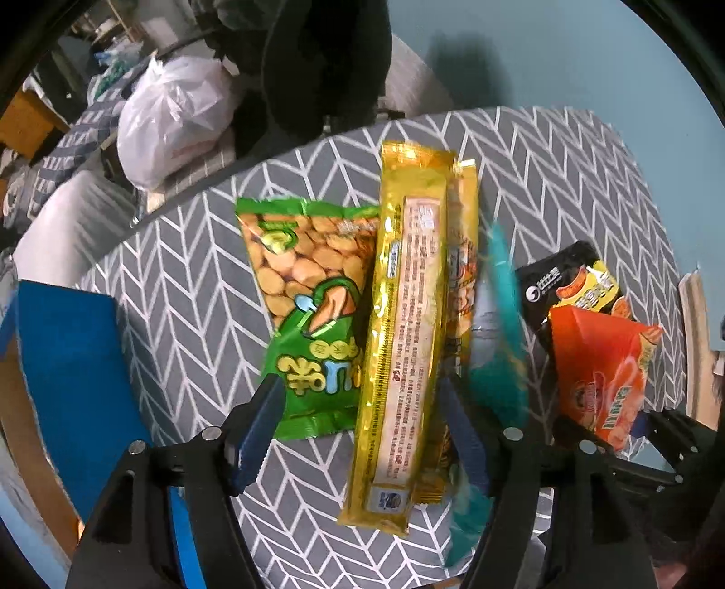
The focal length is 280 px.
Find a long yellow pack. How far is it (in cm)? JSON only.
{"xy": [406, 332], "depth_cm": 11.4}
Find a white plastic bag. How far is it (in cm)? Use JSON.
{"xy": [182, 103], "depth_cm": 28.9}
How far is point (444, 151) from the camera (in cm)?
13.1
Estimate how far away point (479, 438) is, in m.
0.072
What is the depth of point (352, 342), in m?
0.123
